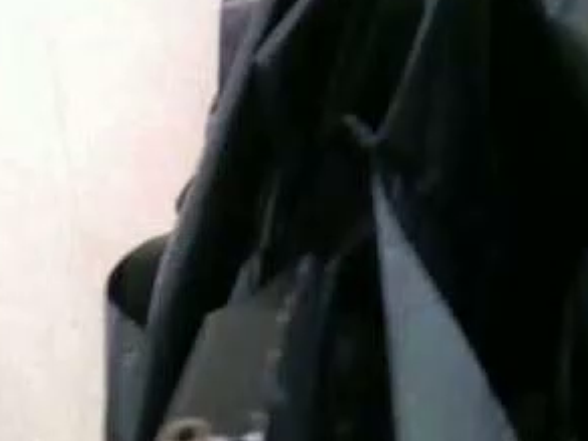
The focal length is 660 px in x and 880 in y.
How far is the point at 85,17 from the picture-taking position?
37.7cm

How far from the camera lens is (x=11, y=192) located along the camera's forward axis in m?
0.431

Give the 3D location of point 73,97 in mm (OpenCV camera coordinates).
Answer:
(-122, -50, 393)

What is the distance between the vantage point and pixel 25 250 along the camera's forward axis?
0.437 metres

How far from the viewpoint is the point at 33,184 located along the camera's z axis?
16.56 inches

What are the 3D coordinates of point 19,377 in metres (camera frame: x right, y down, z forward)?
(-0.184, 0.081, 0.467)

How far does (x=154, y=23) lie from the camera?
0.360m

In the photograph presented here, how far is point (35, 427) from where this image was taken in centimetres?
47.3

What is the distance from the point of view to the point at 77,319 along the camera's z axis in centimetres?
43.1

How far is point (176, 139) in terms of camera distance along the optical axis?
369 millimetres

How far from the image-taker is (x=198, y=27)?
349 mm
